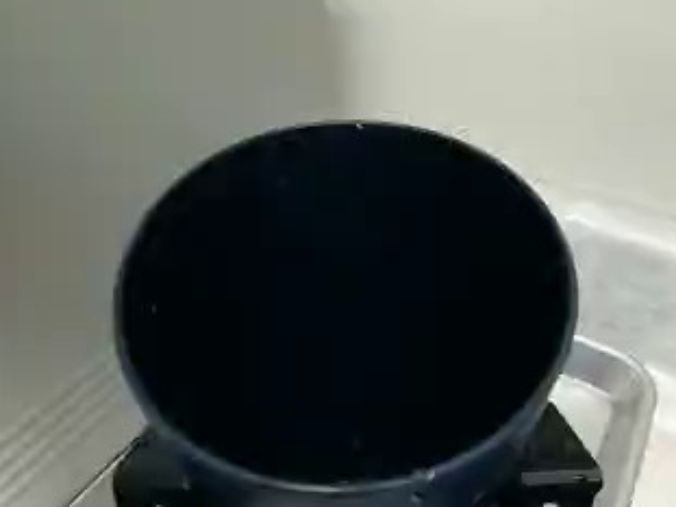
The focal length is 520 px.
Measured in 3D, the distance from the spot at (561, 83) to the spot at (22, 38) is 11 inches.
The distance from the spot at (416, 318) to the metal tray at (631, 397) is 9 inches.
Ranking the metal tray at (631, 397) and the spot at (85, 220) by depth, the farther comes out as the metal tray at (631, 397).
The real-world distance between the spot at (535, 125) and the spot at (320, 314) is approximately 10 inches.
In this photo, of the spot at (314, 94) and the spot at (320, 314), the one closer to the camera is the spot at (320, 314).
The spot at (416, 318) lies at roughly 6 inches from the camera.
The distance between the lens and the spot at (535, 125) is 13 inches.
